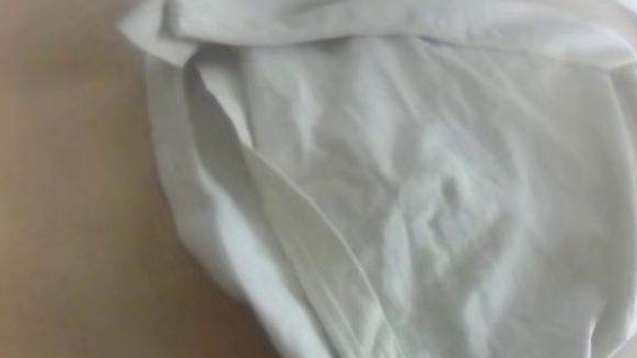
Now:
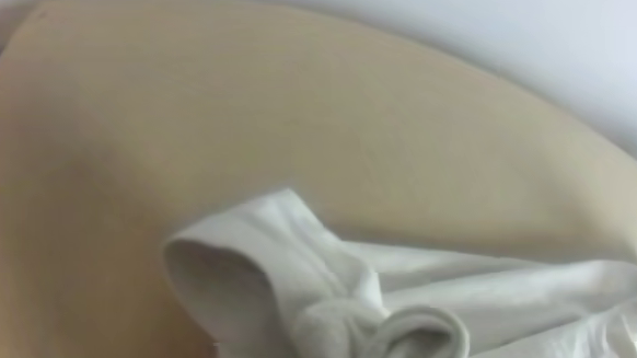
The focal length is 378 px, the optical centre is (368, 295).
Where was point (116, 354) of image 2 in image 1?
[163, 117]
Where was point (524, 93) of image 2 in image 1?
out of view
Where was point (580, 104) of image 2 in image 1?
out of view
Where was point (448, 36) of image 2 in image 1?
out of view
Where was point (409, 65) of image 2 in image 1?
out of view
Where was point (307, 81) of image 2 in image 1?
out of view
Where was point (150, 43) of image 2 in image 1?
out of view
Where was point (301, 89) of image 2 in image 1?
out of view
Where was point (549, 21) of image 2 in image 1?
out of view
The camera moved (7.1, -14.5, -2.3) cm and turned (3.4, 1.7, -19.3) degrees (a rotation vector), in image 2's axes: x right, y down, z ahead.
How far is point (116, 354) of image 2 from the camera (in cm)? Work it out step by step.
In image 1: (163, 117)
Lens distortion: too large to triangulate
Depth ~ 18.2 cm
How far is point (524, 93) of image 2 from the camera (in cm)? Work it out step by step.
In image 1: out of view, so can't triangulate
Depth ~ 36.3 cm
